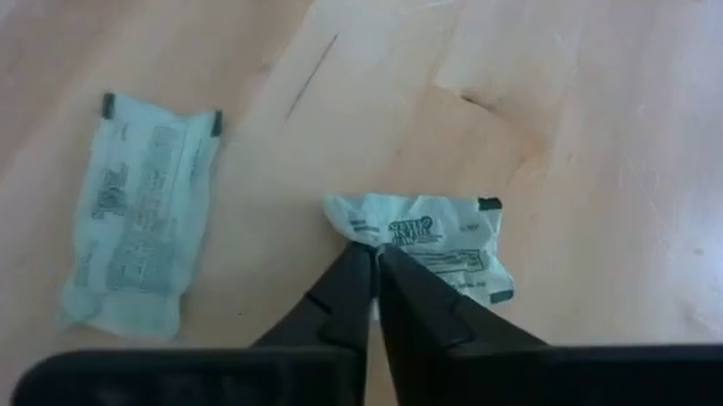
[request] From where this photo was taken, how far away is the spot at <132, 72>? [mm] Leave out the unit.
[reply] 113
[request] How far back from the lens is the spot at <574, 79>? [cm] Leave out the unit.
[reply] 14.6
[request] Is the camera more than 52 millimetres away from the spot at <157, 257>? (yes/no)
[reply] Yes
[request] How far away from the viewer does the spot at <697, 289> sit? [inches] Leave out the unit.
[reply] 5.2
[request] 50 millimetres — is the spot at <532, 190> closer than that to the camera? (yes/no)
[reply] No
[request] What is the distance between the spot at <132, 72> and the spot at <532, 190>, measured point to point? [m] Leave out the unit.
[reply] 0.121
